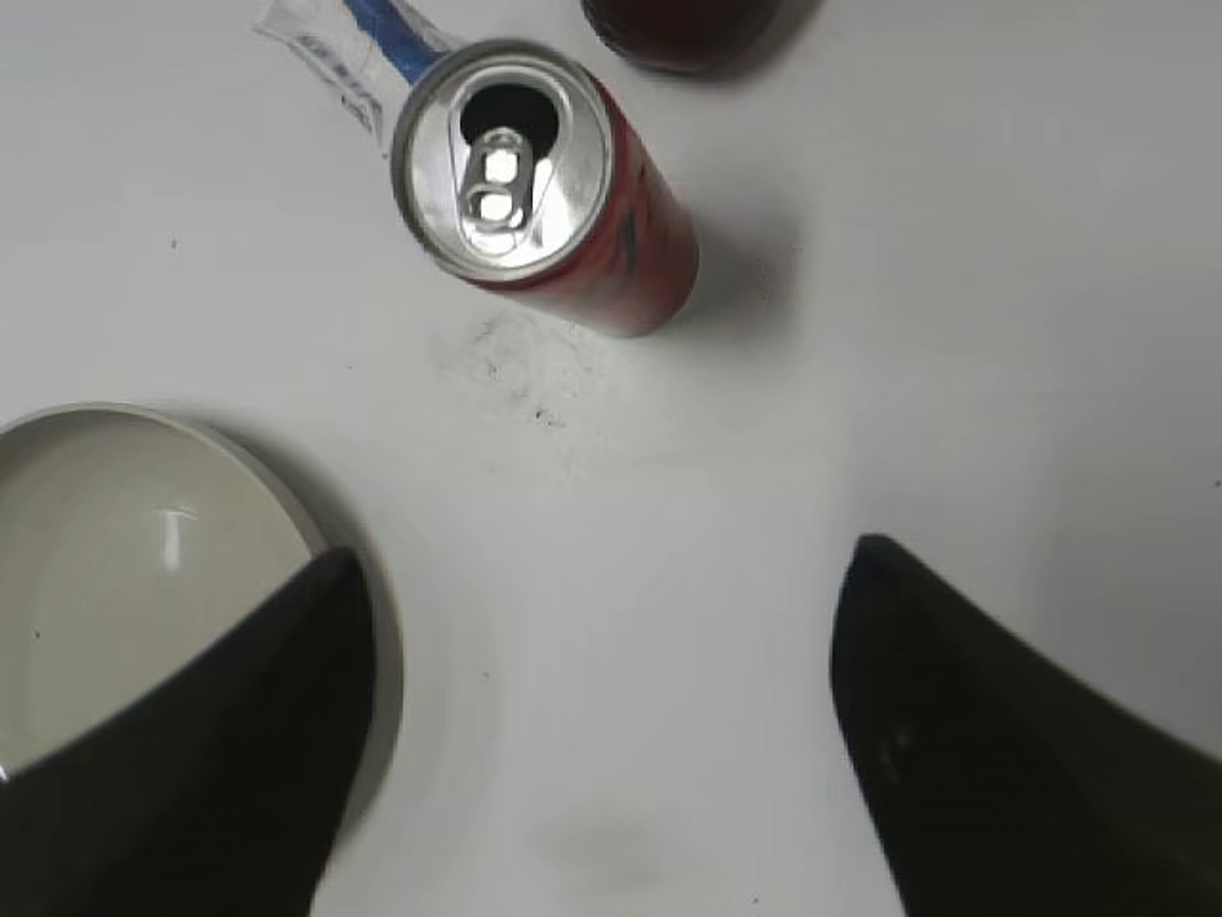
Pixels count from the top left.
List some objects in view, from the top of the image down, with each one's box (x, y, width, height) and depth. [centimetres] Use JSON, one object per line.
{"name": "clear plastic packet", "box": [254, 0, 200, 157], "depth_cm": 26.2}
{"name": "red soda can", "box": [391, 40, 308, 296], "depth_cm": 21.1}
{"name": "beige bowl", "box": [0, 405, 325, 371], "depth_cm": 38.9}

